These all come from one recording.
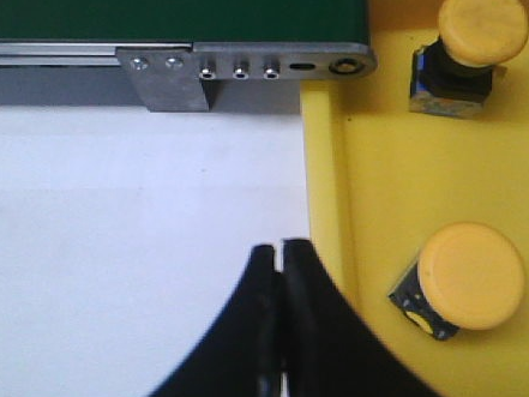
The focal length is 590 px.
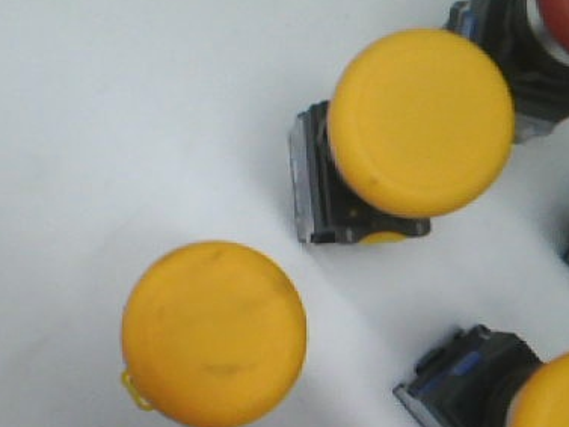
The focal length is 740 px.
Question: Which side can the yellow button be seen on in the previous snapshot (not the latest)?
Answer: right

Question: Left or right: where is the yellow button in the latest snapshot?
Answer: right

